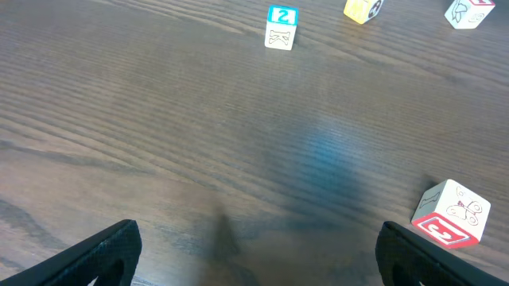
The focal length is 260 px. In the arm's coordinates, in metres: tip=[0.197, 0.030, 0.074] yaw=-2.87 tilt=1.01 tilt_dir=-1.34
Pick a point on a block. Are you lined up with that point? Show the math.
Block: at (449, 218)
Where the gripper would land if lowered vertically: (245, 263)
Offset right in the image: about 0.127 m
Offset up in the image: about 0.025 m
Image right, in the arm's axes = (cos(yaw), sin(yaw)) = (cos(-2.87), sin(-2.87)) = (-0.963, -0.268)
Image up, in the arm's axes = (-sin(yaw), cos(yaw)) = (0.268, -0.963)
Move = offset right * image right + offset up * image up = 0.127 * (-0.963, -0.268) + 0.025 * (0.268, -0.963) = (-0.116, -0.058) m
Target = tip + move = (0.197, 0.030) + (-0.116, -0.058) = (0.081, -0.028) m
Length of the move = sqrt((-0.116)^2 + (-0.058)^2) = 0.130 m
Lined up (within 0.02 m)? 0.130 >= 0.02, so no
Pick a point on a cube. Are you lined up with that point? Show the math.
Cube: at (283, 15)
Where the gripper would land if lowered vertically: (245, 263)
Offset right in the image: about 0.028 m
Offset up in the image: about 0.221 m
Image right, in the arm's axes = (cos(yaw), sin(yaw)) = (cos(-2.87), sin(-2.87)) = (-0.963, -0.268)
Image up, in the arm's axes = (-sin(yaw), cos(yaw)) = (0.268, -0.963)
Move = offset right * image right + offset up * image up = 0.028 * (-0.963, -0.268) + 0.221 * (0.268, -0.963) = (0.032, -0.220) m
Target = tip + move = (0.197, 0.030) + (0.032, -0.220) = (0.229, -0.190) m
Length of the move = sqrt(0.032^2 + (-0.220)^2) = 0.222 m
Lined up (within 0.02 m)? 0.222 >= 0.02, so no
